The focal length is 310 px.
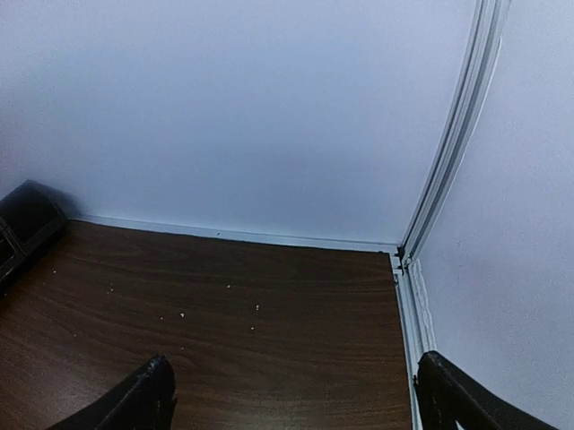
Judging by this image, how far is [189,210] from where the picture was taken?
542 millimetres

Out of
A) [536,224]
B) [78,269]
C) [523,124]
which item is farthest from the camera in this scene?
[78,269]

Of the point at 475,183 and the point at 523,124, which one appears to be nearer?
the point at 523,124

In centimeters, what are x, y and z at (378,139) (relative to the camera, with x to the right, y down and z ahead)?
(12.7, -10.8, 42.3)

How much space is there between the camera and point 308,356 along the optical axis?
380 mm

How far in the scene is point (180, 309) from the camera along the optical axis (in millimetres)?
420

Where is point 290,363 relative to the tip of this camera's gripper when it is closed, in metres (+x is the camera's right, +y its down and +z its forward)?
(-0.003, 0.144, 0.278)

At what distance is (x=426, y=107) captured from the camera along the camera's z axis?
15.03 inches

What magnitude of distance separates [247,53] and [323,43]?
99 millimetres

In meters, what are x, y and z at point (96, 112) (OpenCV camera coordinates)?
(-0.326, -0.168, 0.417)

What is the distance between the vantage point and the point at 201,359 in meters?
0.36

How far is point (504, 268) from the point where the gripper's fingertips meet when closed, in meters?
0.29

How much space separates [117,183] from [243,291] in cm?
31.5

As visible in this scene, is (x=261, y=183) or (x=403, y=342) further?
(x=261, y=183)

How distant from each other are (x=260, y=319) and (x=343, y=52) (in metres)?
0.38

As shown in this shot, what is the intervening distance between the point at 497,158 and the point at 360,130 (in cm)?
19.3

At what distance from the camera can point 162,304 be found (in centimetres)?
42.3

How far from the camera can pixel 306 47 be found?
13.66 inches

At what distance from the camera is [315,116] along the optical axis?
0.41m

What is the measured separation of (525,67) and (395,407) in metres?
0.44

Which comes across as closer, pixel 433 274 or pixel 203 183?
pixel 433 274

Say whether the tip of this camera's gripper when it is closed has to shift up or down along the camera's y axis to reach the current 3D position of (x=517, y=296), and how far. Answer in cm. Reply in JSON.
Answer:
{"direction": "down", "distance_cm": 2.9}

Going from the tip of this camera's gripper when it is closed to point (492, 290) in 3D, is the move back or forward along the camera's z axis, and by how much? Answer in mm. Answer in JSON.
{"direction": "forward", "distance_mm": 196}

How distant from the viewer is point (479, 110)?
0.34 metres

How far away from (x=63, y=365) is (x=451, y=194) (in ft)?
2.10

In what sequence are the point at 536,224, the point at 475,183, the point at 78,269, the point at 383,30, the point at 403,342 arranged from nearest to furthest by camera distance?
the point at 536,224 → the point at 383,30 → the point at 475,183 → the point at 403,342 → the point at 78,269

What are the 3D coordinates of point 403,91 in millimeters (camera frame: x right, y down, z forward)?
(151, -165, 372)
